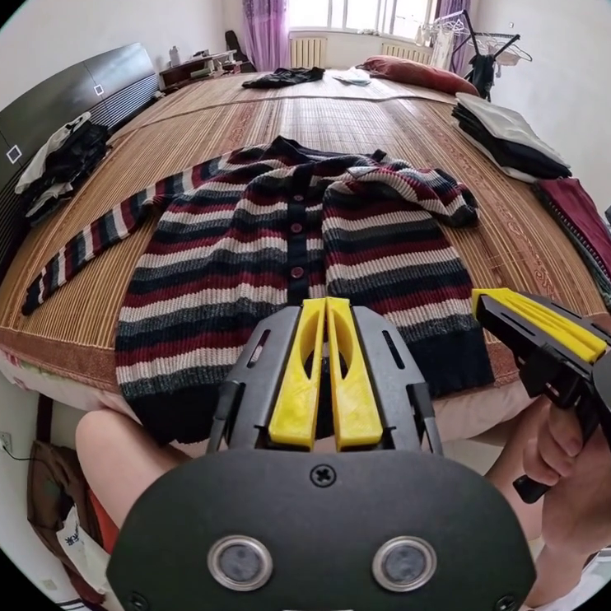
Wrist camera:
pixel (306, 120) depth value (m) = 0.745
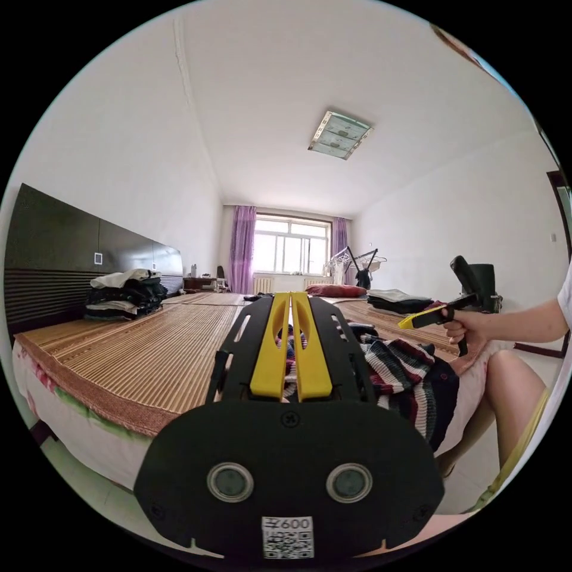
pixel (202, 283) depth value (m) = 3.045
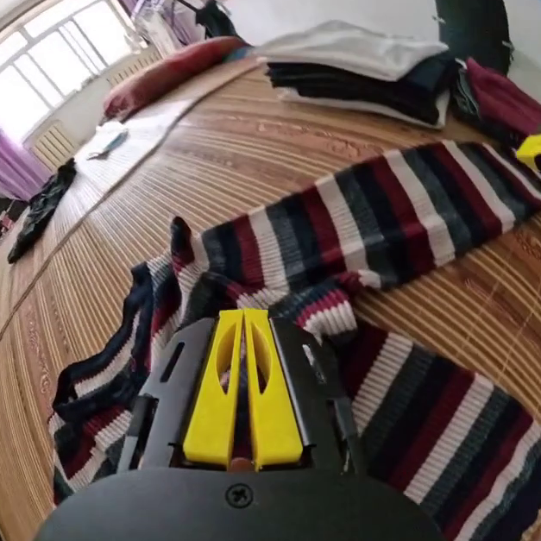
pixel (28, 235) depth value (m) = 0.729
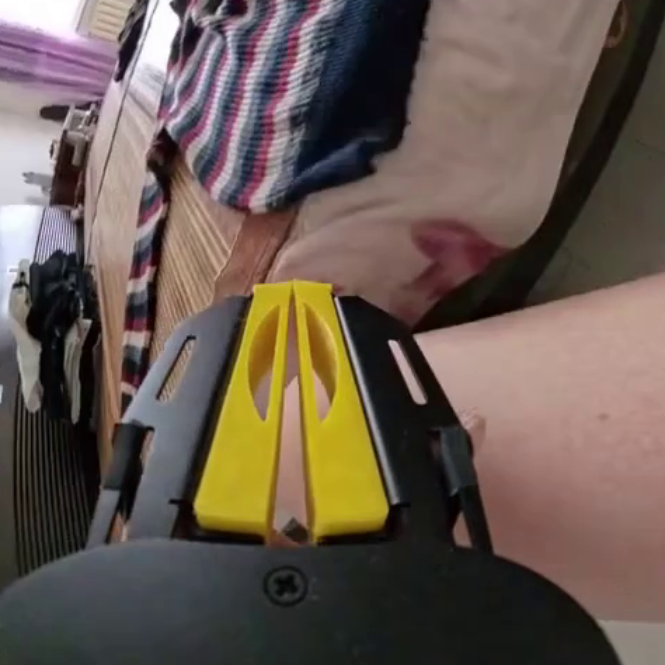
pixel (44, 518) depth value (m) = 1.049
